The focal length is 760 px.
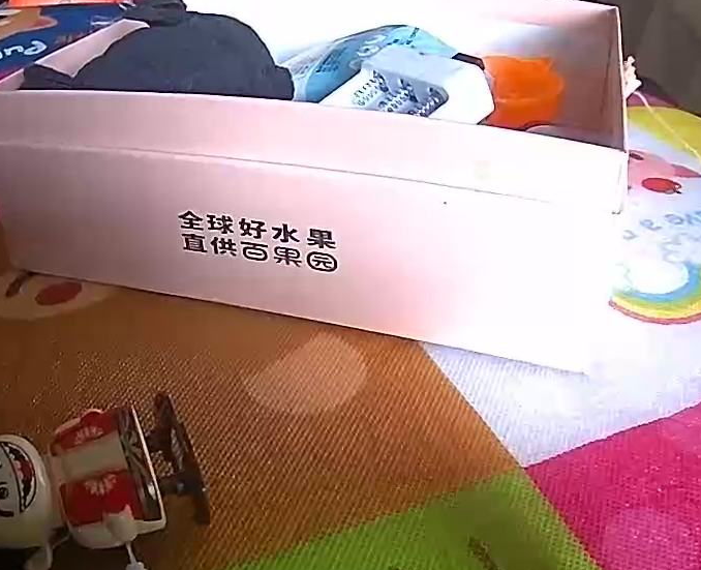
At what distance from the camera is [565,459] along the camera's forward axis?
0.186m

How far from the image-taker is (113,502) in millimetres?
148

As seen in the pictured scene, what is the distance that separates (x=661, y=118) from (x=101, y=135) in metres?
0.304

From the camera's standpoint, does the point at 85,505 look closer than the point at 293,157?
Yes

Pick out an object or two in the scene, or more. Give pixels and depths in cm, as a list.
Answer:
- box (306, 210): 21.1 cm

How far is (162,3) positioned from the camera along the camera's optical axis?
0.821 feet

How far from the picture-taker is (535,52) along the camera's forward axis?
13.77 inches

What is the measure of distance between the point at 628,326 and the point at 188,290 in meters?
0.139

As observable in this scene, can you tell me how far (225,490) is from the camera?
6.95 inches

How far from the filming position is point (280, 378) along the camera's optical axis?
212 millimetres

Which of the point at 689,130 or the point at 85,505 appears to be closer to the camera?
the point at 85,505

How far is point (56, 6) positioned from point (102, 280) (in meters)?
0.418

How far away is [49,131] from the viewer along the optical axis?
0.224 meters

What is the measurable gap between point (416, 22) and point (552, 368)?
0.213 meters

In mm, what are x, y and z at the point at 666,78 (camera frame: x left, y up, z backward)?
(-556, 384, -1266)

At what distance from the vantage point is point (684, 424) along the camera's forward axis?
0.642 ft

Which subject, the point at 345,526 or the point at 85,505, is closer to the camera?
the point at 85,505

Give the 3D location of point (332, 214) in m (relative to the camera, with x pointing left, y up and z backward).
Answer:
(0.005, 0.019, -0.209)
